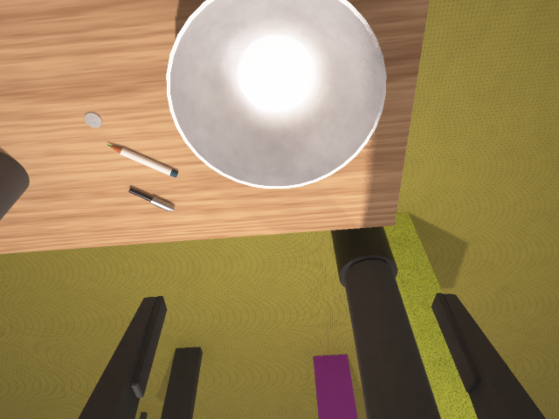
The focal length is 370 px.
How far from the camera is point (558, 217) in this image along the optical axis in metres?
1.735

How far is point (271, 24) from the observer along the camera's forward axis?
0.351m

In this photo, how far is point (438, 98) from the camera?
134.8 cm

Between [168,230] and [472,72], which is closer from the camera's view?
[168,230]

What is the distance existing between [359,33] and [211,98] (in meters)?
0.157

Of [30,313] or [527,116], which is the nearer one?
[527,116]

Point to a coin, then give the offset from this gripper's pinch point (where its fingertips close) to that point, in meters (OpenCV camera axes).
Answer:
(93, 120), offset (-0.217, -0.136, 0.271)

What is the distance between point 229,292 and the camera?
2.062 m

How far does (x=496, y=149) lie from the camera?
149.2 centimetres

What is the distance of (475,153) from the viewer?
4.924 ft

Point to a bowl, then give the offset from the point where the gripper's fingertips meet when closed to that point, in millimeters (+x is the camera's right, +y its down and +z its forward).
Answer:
[276,88], offset (-11, -164, 249)

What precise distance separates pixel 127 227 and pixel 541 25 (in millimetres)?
1395

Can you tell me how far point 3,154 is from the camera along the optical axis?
44.4cm

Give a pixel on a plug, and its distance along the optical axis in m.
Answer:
(154,201), 0.483 m

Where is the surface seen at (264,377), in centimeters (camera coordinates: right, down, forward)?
(-11.1, 122.6, 270.8)

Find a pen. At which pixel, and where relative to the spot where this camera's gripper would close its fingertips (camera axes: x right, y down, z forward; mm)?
[145,161], offset (-169, -94, 300)

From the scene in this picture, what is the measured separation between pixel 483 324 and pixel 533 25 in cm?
176.7

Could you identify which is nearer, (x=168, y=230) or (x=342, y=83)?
(x=342, y=83)

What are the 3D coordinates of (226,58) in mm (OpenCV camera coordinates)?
(-53, -151, 370)

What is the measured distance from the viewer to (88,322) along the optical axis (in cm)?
222.7

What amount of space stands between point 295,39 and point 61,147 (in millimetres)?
300
